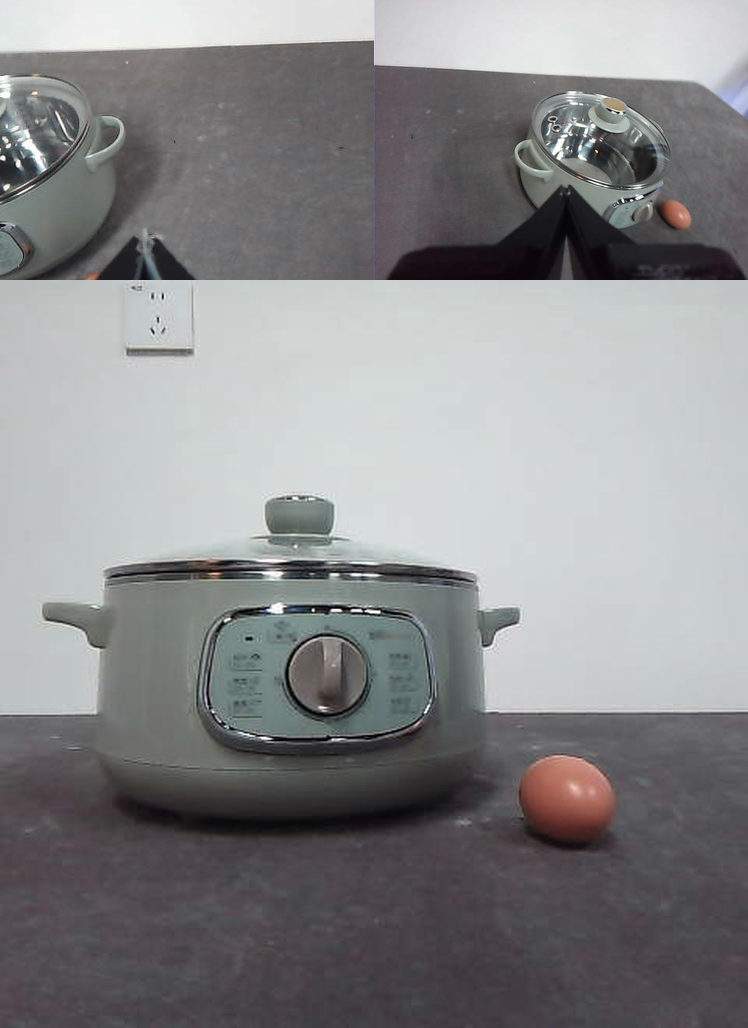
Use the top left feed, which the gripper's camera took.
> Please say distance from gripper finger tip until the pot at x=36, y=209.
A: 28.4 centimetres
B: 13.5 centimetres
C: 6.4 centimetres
A
